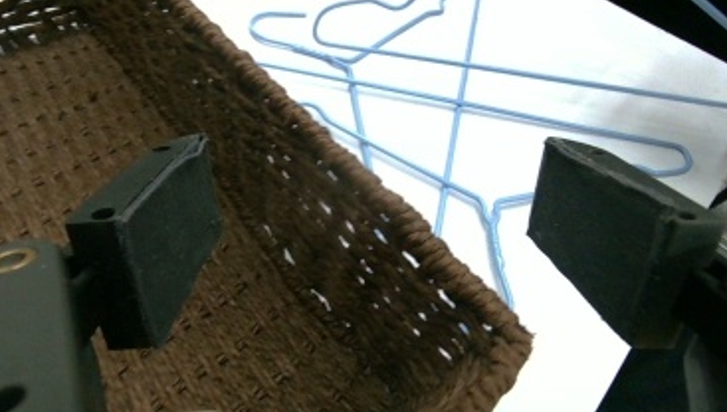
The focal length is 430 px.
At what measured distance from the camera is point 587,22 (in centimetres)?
49.0

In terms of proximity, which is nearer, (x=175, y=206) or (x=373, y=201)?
(x=175, y=206)

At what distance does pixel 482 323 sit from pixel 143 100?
0.278m

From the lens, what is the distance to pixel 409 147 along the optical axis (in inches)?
12.94

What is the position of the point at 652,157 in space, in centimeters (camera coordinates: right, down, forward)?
(25.1, -4.2, 37.7)

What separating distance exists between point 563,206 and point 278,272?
180 millimetres

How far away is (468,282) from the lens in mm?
131

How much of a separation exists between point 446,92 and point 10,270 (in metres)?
0.355

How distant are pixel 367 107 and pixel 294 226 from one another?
16.4 cm

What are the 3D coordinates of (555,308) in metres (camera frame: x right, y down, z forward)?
(0.121, 0.064, 0.274)

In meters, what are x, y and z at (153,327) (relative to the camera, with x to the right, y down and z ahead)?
(-0.038, 0.022, 0.077)

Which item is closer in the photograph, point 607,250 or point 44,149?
point 607,250

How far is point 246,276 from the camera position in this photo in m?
0.240

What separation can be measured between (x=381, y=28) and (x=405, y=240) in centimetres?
32.8

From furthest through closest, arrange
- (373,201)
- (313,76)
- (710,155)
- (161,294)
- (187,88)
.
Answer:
(710,155) → (313,76) → (187,88) → (373,201) → (161,294)

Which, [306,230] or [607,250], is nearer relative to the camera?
[607,250]

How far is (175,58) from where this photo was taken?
0.223 metres

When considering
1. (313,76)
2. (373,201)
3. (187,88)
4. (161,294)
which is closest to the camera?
(161,294)

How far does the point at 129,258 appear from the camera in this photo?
0.070 m

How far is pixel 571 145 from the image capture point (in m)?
0.097

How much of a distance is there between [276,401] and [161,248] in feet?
0.506

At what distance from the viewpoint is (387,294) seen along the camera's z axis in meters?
0.170

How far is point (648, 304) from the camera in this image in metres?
0.076
